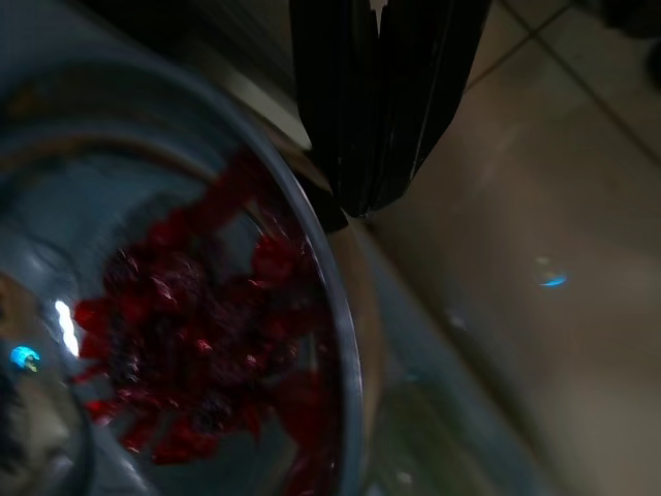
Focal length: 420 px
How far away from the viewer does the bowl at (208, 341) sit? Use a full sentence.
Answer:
The estimated depth of the bowl at (208, 341) from the camera is 136 mm.
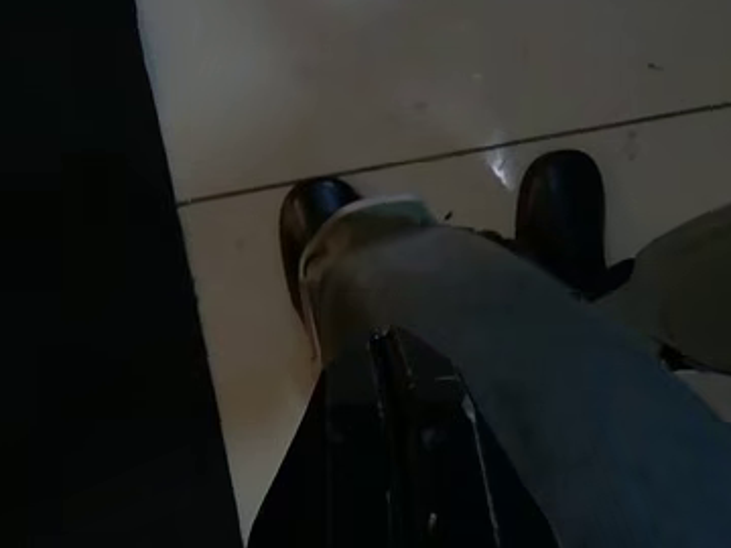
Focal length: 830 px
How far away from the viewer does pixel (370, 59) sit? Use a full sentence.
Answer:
The estimated depth of pixel (370, 59) from the camera is 642 mm.
